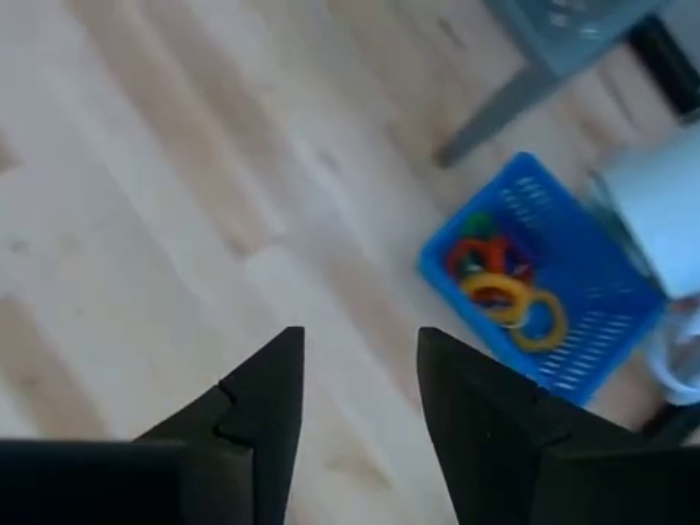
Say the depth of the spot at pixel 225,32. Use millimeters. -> Roughly 366 millimeters
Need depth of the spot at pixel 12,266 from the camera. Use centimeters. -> Roughly 31 centimeters
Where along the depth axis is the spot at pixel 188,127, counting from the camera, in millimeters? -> Roughly 351 millimeters
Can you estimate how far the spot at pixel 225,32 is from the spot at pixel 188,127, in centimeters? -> Roughly 8 centimeters
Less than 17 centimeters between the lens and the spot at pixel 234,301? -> No
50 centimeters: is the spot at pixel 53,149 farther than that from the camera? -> No
